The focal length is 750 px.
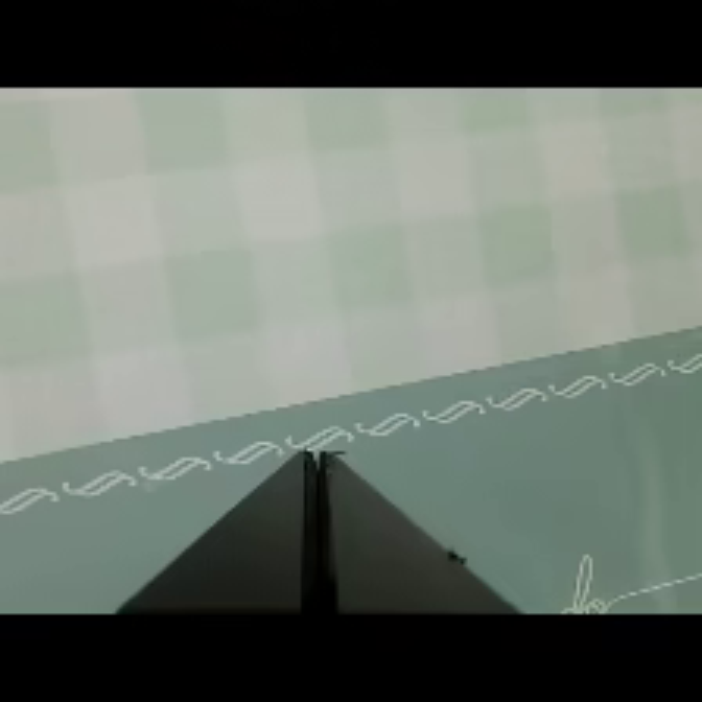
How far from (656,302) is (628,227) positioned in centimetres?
4.4

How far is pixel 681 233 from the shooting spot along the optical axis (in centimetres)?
41.1

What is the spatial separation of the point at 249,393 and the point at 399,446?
80 millimetres

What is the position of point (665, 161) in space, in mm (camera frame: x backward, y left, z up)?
(-408, -184, 110)

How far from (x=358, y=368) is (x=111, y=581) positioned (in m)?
0.154

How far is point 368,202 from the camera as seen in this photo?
14.71 inches

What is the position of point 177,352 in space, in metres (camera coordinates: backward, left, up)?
(-0.354, 0.071, 0.005)

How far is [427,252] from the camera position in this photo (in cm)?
38.0

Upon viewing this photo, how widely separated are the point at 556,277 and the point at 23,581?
0.300m

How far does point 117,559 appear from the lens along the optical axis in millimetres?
347

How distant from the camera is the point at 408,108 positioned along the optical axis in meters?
0.377

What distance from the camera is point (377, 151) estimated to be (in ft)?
1.227

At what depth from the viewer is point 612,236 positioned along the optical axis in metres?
0.402

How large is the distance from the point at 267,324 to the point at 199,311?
3.3cm

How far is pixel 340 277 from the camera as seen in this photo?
0.371 metres

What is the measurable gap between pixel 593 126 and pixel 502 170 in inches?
2.28

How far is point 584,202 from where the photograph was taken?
398mm

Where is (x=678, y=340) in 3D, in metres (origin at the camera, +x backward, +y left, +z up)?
(-0.412, -0.192, 0.013)
